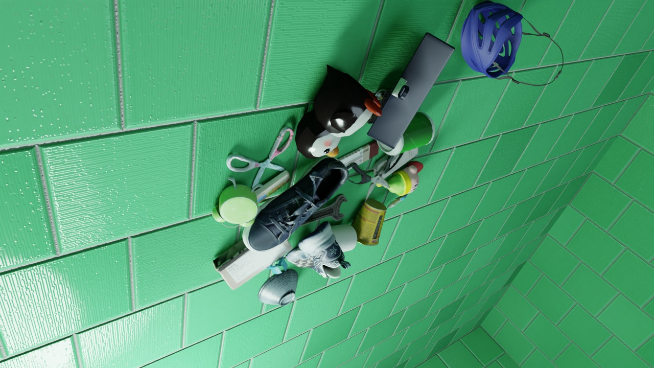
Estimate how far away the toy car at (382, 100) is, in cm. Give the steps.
Edges: (384, 89), (367, 122)
Physical span parallel to the image plane ≈ 8.8 cm
Span in pixels = sqrt((384 - 367)^2 + (122 - 89)^2) = 37 px
Focal length ≈ 470 px
Distance = focal length * physical span / span in pixels = 470 * 8.8 / 37 = 111.8 cm
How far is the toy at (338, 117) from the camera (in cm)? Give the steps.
Edges: (350, 75), (309, 158)
Physical span parallel to the image plane ≈ 19.1 cm
Span in pixels = sqrt((350 - 309)^2 + (158 - 75)^2) = 93 px
Distance = focal length * physical span / span in pixels = 470 * 19.1 / 93 = 96.5 cm
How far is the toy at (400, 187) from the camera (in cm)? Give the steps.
Edges: (421, 162), (387, 207)
Physical span parallel to the image plane ≈ 16.2 cm
Span in pixels = sqrt((421 - 387)^2 + (207 - 162)^2) = 56 px
Distance = focal length * physical span / span in pixels = 470 * 16.2 / 56 = 136.0 cm
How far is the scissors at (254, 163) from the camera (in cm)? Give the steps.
Edges: (227, 166), (294, 132)
Physical span parallel to the image plane ≈ 16.0 cm
Span in pixels = sqrt((294 - 227)^2 + (166 - 132)^2) = 75 px
Distance = focal length * physical span / span in pixels = 470 * 16.0 / 75 = 100.3 cm
